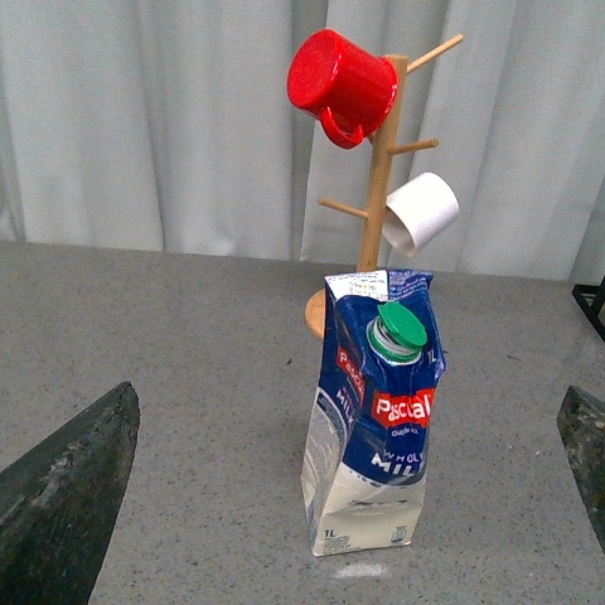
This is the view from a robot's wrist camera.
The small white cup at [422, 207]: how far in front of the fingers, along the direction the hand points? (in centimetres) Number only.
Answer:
42.1
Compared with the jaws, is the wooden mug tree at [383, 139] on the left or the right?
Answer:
right
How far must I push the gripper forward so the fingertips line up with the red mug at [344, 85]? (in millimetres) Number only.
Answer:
357
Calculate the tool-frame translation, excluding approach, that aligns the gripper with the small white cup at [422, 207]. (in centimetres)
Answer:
right: 11.8 / down: 9.9
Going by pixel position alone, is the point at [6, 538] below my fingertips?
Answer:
Yes
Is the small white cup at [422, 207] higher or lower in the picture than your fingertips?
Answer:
Higher
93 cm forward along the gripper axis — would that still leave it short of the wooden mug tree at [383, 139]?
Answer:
No
